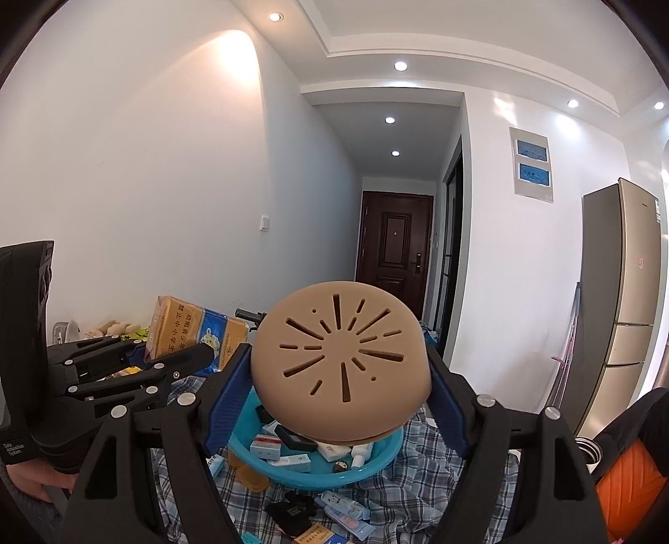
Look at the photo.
**Question:** Which is farther out, the point at (287, 132) or the point at (500, 270)?
**Answer:** the point at (287, 132)

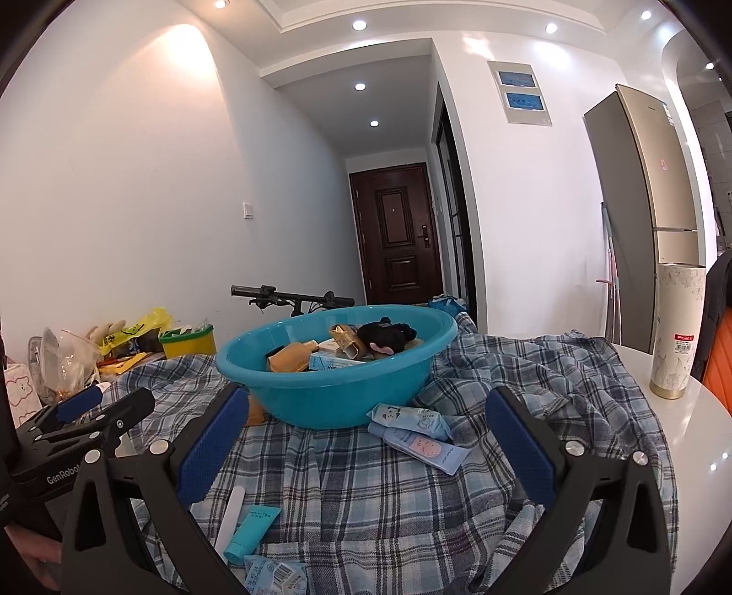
**Question:** Which is farther out, the point at (228, 467) or the point at (321, 273)?
**Answer:** the point at (321, 273)

